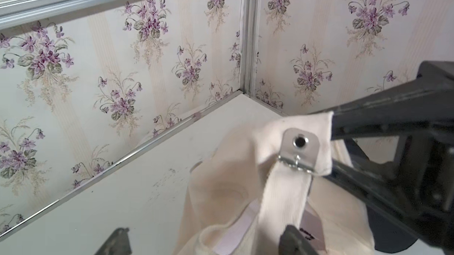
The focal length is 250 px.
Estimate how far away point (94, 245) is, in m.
0.479
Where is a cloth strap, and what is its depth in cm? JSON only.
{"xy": [278, 216], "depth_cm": 10.7}
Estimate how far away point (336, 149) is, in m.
0.132
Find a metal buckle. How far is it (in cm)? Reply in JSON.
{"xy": [297, 153], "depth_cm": 11.9}
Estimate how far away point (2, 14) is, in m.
0.368
